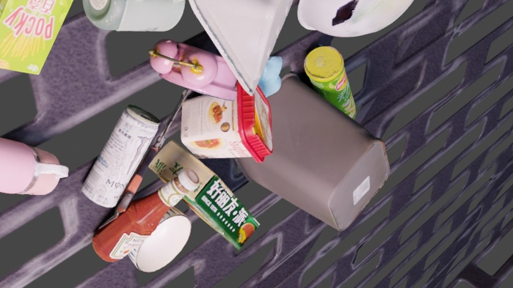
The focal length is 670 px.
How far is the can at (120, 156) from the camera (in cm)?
99.0
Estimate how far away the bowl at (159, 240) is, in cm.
113.4
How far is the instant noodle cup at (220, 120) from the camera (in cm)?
106.3
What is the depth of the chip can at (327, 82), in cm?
130.6
